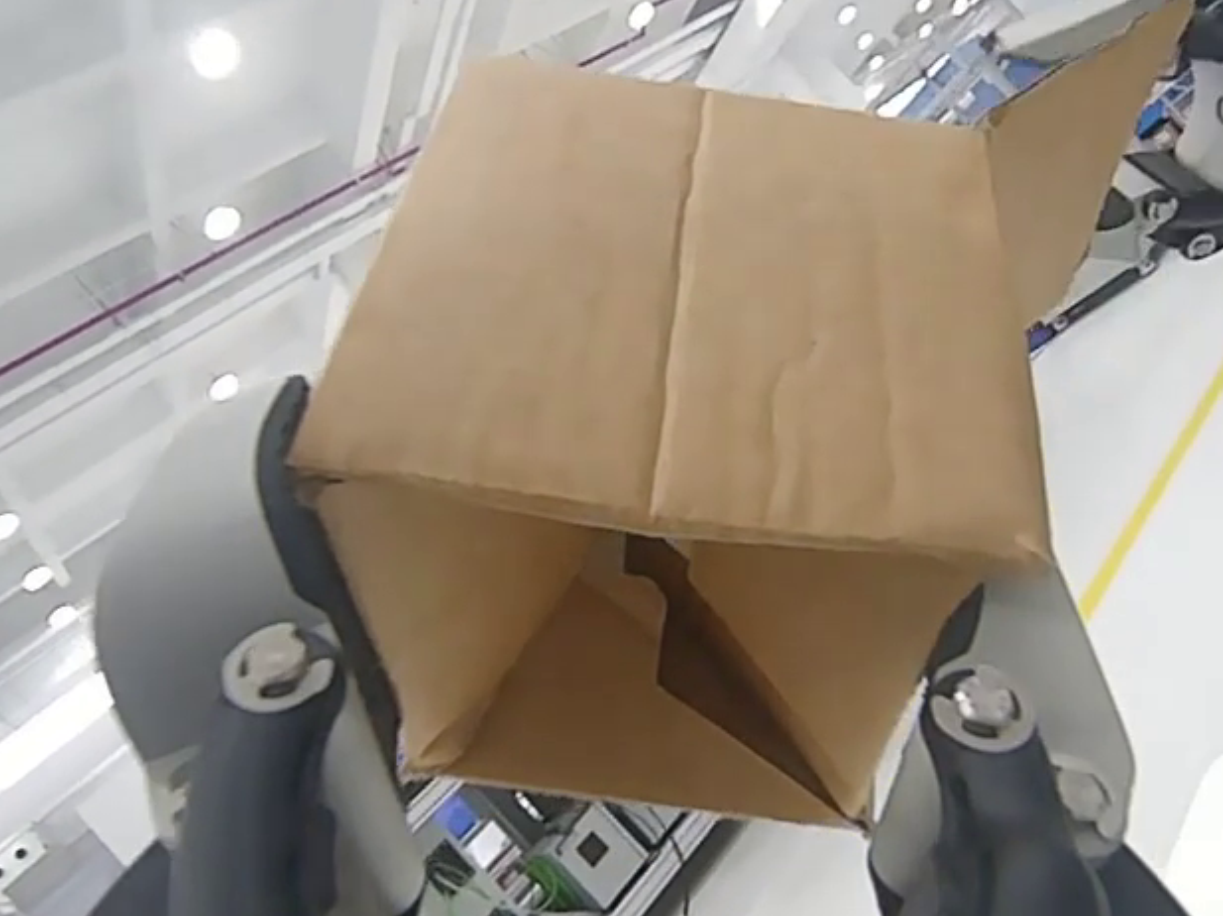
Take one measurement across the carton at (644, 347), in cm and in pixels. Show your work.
True size: about 8.4 cm
Endpoints: (366, 278), (1039, 447)
Size in the image = sqrt((1039 - 366)^2 + (447 - 278)^2) = 694 px
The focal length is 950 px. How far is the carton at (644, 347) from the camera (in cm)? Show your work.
Distance from the camera = focal length * true size / size in the image = 950 * 8.4 / 694 = 11.5 cm
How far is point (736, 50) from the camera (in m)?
7.120
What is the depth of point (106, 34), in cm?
407.9
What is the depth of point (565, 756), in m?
0.171
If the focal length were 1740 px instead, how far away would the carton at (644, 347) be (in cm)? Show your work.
Distance from the camera = focal length * true size / size in the image = 1740 * 8.4 / 694 = 21.1 cm
